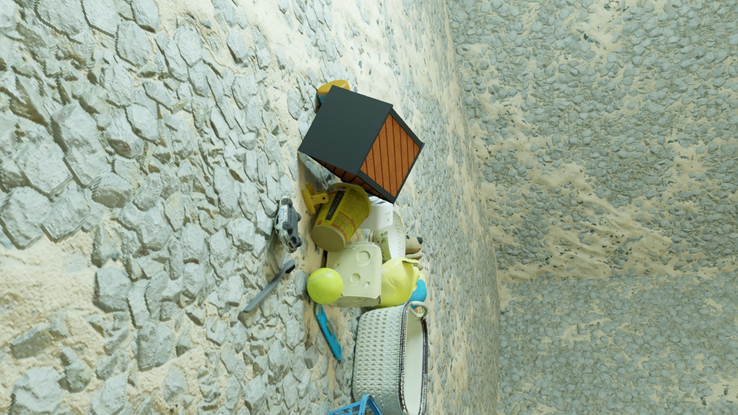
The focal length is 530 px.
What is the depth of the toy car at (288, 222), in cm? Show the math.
Edges: (286, 197), (289, 252)
Actual size parallel to the image plane: about 9.1 cm
Size in pixels = sqrt((289 - 286)^2 + (252 - 197)^2) = 55 px
Distance from the camera = focal length * actual size / size in pixels = 530 * 9.1 / 55 = 87.7 cm
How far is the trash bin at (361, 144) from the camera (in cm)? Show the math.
Edges: (315, 117), (413, 165)
Actual size parallel to the image plane: about 21.1 cm
Size in pixels = sqrt((413 - 315)^2 + (165 - 117)^2) = 109 px
Distance from the camera = focal length * actual size / size in pixels = 530 * 21.1 / 109 = 102.6 cm
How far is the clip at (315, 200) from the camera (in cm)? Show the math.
Edges: (306, 183), (325, 203)
Actual size parallel to the image plane: about 5.0 cm
Size in pixels = sqrt((325 - 306)^2 + (203 - 183)^2) = 28 px
Distance from the camera = focal length * actual size / size in pixels = 530 * 5.0 / 28 = 94.6 cm
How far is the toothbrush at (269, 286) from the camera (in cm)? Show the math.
Edges: (295, 260), (243, 312)
Actual size parallel to the image plane: about 11.4 cm
Size in pixels = sqrt((295 - 243)^2 + (312 - 260)^2) = 74 px
Distance from the camera = focal length * actual size / size in pixels = 530 * 11.4 / 74 = 81.6 cm
